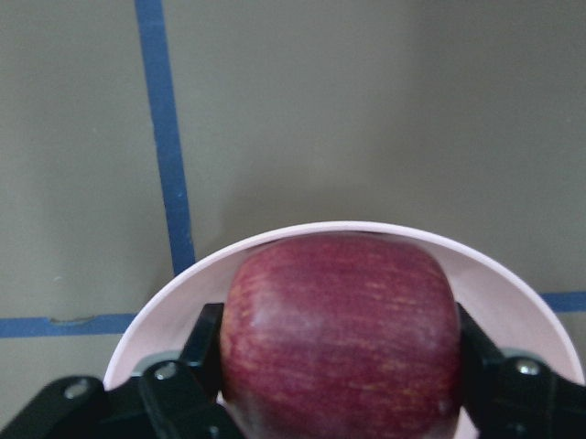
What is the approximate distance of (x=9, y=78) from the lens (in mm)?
162

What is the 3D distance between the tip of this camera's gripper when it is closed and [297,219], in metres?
0.043

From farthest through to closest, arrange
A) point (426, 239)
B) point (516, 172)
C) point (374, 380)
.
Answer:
point (516, 172), point (426, 239), point (374, 380)

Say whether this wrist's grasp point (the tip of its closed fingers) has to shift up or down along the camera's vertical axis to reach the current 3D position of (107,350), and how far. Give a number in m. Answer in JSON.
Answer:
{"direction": "down", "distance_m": 0.022}

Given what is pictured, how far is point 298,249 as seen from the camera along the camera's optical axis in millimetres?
130

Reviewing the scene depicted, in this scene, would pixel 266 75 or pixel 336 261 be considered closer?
pixel 336 261

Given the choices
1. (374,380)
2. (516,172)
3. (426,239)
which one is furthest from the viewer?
(516,172)

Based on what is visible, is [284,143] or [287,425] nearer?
[287,425]

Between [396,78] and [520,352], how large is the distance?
10.2cm

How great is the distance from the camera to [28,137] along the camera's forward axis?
0.168 m

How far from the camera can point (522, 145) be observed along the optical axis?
16.7cm

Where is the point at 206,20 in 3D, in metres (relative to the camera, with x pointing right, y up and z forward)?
(-0.034, 0.072, 0.156)

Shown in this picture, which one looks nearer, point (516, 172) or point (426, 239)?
point (426, 239)

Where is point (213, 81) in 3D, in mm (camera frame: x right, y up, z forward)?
(-33, 51, 162)

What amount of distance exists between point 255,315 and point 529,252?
12.6cm

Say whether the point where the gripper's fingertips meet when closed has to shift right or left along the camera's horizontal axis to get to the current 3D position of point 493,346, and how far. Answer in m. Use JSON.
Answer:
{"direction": "right", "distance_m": 0.041}

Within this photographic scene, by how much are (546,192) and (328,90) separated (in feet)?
0.319

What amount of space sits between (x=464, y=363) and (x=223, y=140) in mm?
115

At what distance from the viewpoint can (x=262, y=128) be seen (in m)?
0.166

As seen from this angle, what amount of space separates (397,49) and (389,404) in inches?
4.76

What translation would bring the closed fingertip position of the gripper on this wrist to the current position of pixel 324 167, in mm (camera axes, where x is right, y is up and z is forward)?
(-2, 59, 11)

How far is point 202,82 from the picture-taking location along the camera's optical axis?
16.2 centimetres

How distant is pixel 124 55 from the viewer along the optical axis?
15.9 centimetres

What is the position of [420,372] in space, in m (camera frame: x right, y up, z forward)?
(0.031, -0.040, 0.111)

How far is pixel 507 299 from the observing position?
16.4cm

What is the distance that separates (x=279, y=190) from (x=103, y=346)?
0.110 m

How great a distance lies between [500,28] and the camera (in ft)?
0.511
